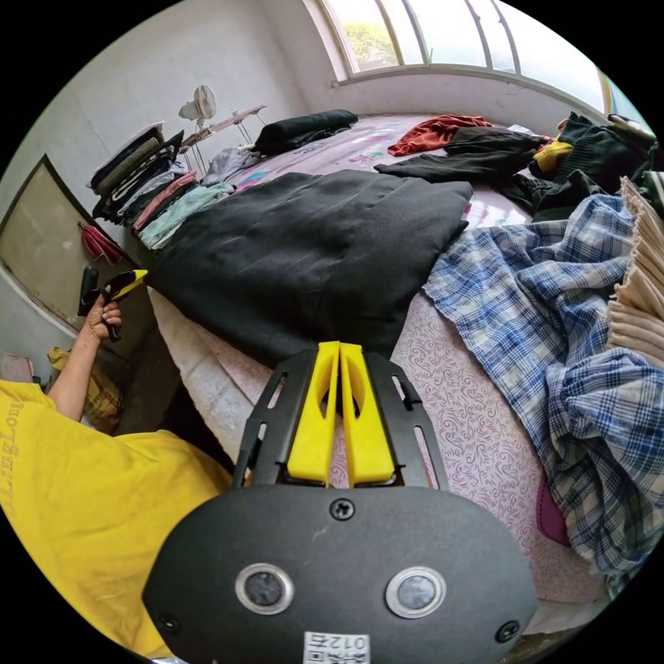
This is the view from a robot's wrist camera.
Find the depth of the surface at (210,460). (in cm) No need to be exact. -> 33 centimeters
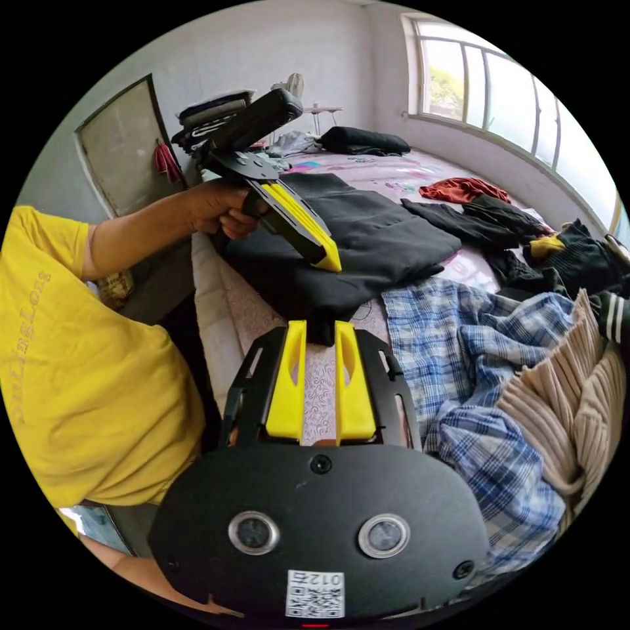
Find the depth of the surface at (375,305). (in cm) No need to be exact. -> 27 centimeters
